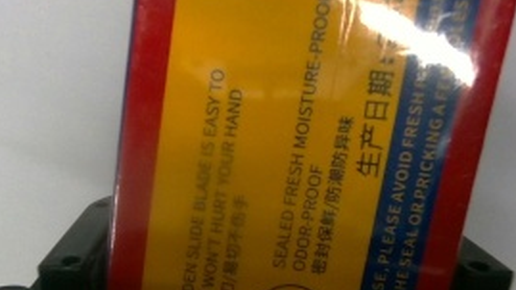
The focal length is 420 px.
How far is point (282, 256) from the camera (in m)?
0.062
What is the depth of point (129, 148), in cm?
6.2
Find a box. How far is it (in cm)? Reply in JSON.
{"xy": [311, 85], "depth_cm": 5.7}
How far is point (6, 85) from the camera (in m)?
0.122
